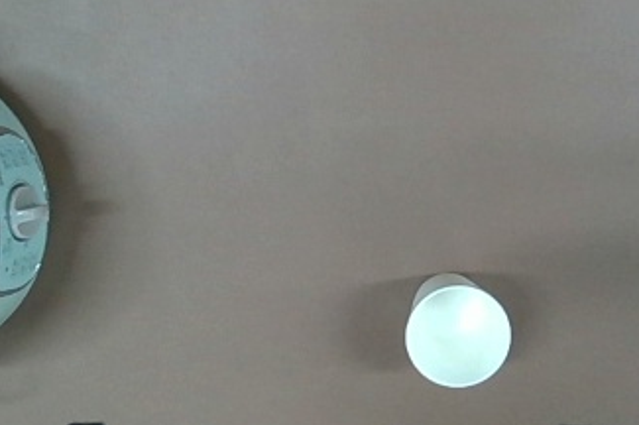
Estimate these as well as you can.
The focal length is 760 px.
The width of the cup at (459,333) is 2.9 inches.
